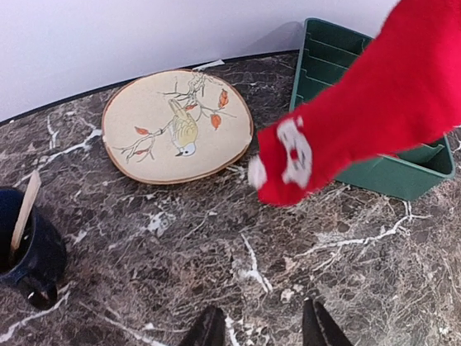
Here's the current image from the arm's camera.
1. Relative to the bird drawing, does the dark blue cup belong to the foreground or the background of the shot?
the foreground
2. Suppose a cable pulls the bird drawing and the dark blue cup toward the lens at the same speed. Does the dark blue cup arrive first?
yes
3. Does the right side of the frame lie nearer to the dark blue cup than the left side does?
no
4. Measuring sideways from the dark blue cup, which edge of the frame, left or right, could a ruler reach in the shortest distance?
left
5. Suppose a hand presses on the camera-view left side of the bird drawing and shoves it sideways; will the bird drawing go toward the gripper or away from the gripper?
toward the gripper
6. If a loop walks image rows from top to bottom, which of the dark blue cup or the bird drawing does it hit first?
the bird drawing
